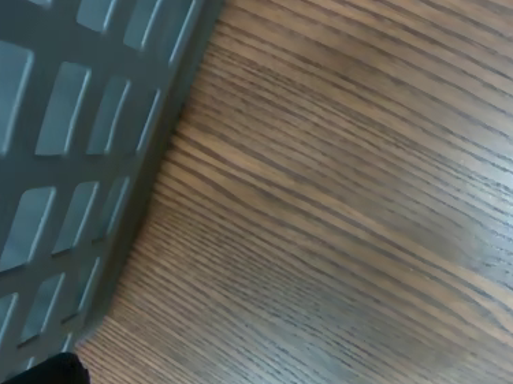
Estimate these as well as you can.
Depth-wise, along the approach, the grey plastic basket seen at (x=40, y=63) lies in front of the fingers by 0.044 m.
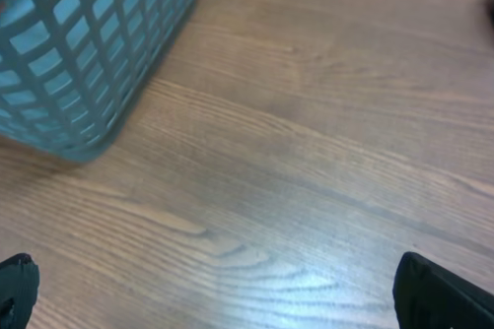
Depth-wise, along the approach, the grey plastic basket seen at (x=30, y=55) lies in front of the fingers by 0.140 m.
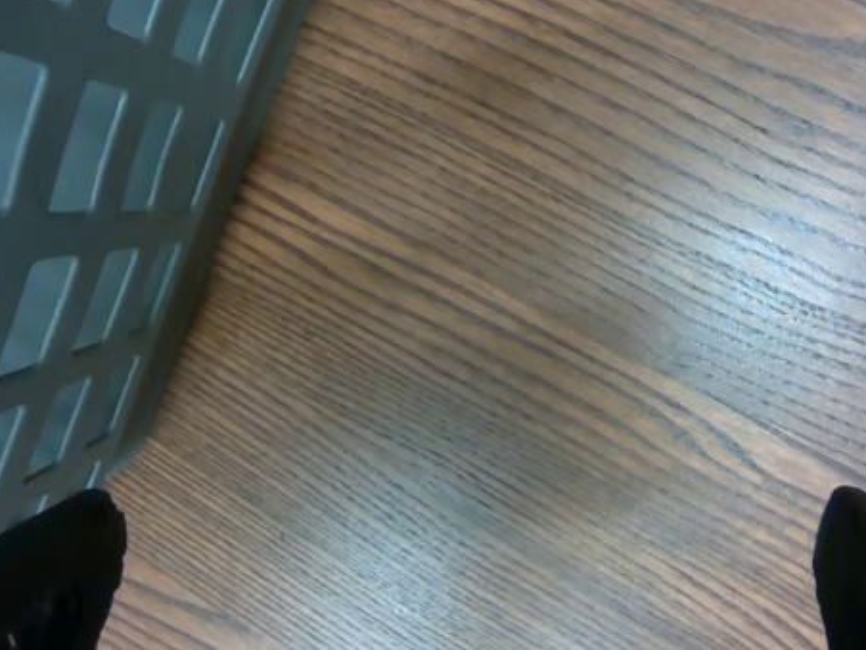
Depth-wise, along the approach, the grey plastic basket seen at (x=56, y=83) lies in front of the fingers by 0.044 m.
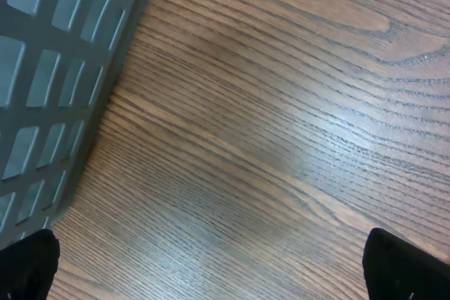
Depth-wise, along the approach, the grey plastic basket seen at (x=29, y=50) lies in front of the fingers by 0.044 m.
